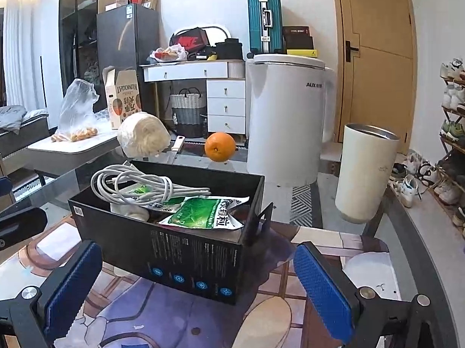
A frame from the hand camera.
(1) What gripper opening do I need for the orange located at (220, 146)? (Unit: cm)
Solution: about 6 cm
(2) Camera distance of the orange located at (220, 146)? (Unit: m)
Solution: about 0.47 m
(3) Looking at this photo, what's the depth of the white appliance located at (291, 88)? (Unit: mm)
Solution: about 323 mm
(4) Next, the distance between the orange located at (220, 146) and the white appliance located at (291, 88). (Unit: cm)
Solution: about 19 cm
